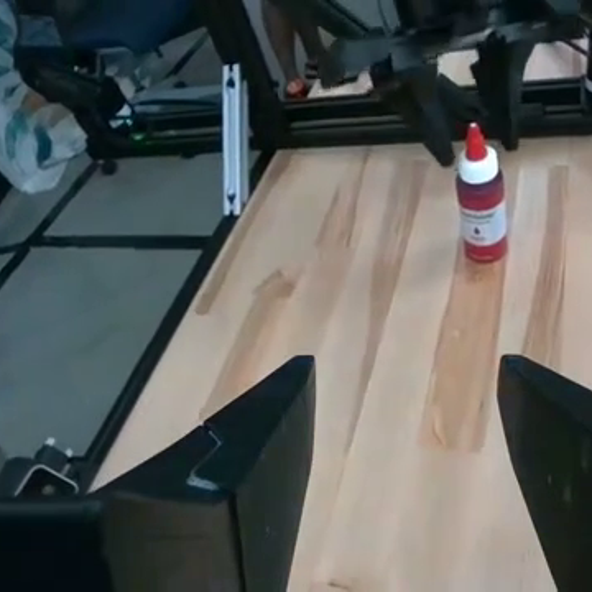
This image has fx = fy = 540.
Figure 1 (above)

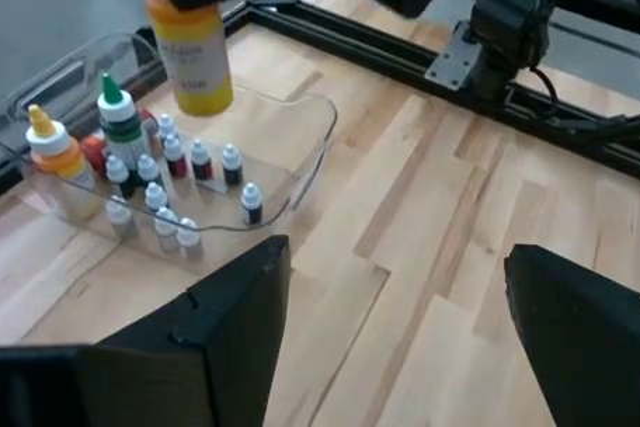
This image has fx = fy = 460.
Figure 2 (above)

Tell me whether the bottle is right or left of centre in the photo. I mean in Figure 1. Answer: right
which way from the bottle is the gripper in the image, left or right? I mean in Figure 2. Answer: right
